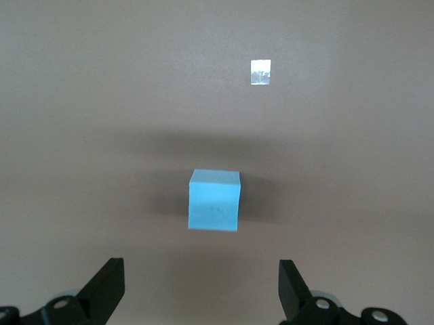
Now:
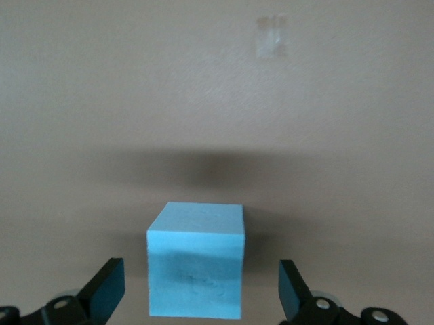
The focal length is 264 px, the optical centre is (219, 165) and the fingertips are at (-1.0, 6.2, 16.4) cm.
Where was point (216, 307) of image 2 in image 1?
[224, 224]
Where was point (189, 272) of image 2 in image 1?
[211, 205]
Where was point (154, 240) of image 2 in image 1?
[193, 187]
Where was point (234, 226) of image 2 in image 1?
[235, 181]
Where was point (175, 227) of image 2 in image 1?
[202, 178]
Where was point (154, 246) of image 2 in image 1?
[192, 190]
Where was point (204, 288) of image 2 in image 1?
[218, 213]
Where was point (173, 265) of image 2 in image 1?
[202, 200]
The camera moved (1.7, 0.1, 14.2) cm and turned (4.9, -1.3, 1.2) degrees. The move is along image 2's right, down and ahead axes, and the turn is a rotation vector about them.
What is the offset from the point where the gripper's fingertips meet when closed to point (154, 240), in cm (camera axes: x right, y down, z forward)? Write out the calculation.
Same point in image 1: (193, 187)
Lens distortion: small
With the camera's turn undone = (193, 187) rotated by (-4.9, 1.3, -1.2) degrees = (199, 210)
Parallax in x = 199 - 154 = 45 px
Pixels from centre = 199 - 219 = -20 px
Depth = (focal length * move right - pixels from centre * move ahead) / parallax = (264 * 1.7 - (-20) * 14.2) / 45 = (448.8 - (-284)) / 45 = 732.8 / 45 = 16.3 cm
Right of the camera = (x - centre x) * depth / focal length = (154 - 219) * 16.3 / 264 = -4.0 cm
Down from the camera = (y - centre y) * depth / focal length = (240 - 165) * 16.3 / 264 = 4.6 cm
Offset = (right, down, depth) - fingertips = (-4.0, 4.6, 16.3) - (-1.0, 6.2, 16.4) = (-3.0, -1.6, -0.1) cm
If I closed now, would that point be between the fingertips? maybe
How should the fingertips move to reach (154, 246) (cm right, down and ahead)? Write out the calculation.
Same point in image 1: (192, 190)
Lens distortion: small
With the camera's turn undone = (192, 190) rotated by (-4.9, 1.3, -1.2) degrees = (199, 213)
Parallax in x = 199 - 154 = 45 px
Pixels from centre = 199 - 219 = -20 px
Depth = (focal length * move right - pixels from centre * move ahead) / parallax = (264 * 1.7 - (-20) * 14.2) / 45 = (448.8 - (-284)) / 45 = 732.8 / 45 = 16.3 cm
Right of the camera = (x - centre x) * depth / focal length = (154 - 219) * 16.3 / 264 = -4.0 cm
Down from the camera = (y - centre y) * depth / focal length = (246 - 165) * 16.3 / 264 = 5.0 cm
Offset = (right, down, depth) - fingertips = (-4.0, 5.0, 16.3) - (-1.0, 6.2, 16.4) = (-3.0, -1.2, -0.1) cm
If I closed now, would that point be between the fingertips? maybe
